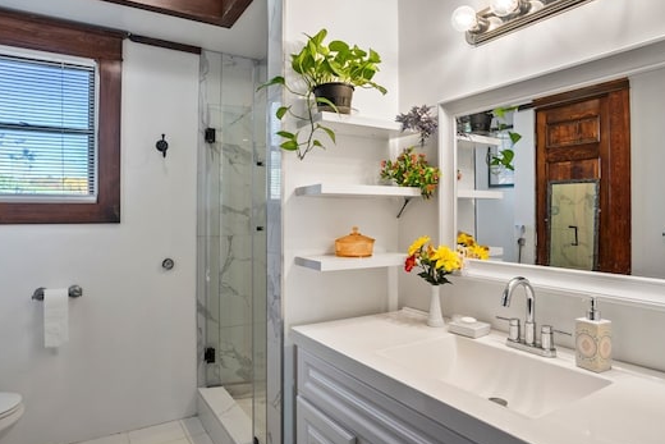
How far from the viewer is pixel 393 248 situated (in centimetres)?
194

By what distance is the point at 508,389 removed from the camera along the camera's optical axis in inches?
50.7

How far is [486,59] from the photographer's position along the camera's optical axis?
155 centimetres

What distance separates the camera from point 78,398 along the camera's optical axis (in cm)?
226

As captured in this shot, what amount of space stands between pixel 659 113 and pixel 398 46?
3.57ft

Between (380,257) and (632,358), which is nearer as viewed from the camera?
(632,358)

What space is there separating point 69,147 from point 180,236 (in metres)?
0.78

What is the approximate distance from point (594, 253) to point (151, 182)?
87.1 inches

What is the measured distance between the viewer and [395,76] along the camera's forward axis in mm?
1919

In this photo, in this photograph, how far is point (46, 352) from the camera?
2.19 m

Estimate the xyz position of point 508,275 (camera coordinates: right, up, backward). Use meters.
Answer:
(0.61, -0.19, -1.49)

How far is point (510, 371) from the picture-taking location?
4.26ft

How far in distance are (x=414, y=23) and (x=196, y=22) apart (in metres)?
1.18

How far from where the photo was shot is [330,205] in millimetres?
1740

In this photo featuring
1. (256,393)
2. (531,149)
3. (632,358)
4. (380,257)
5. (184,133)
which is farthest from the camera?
(184,133)

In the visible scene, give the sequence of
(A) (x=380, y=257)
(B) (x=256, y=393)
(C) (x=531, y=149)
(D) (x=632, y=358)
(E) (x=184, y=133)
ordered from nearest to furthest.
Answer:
(D) (x=632, y=358), (C) (x=531, y=149), (A) (x=380, y=257), (B) (x=256, y=393), (E) (x=184, y=133)

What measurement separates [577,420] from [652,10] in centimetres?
105

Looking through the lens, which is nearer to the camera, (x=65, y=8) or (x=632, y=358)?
(x=632, y=358)

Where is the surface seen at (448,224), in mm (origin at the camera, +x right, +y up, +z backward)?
(455, -10, -1673)

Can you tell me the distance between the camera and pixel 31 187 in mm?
2164

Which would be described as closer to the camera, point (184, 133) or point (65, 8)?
point (65, 8)

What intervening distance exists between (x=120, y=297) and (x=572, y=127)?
2.34 metres

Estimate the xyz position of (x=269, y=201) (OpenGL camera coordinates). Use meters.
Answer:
(-0.27, 0.09, -1.74)
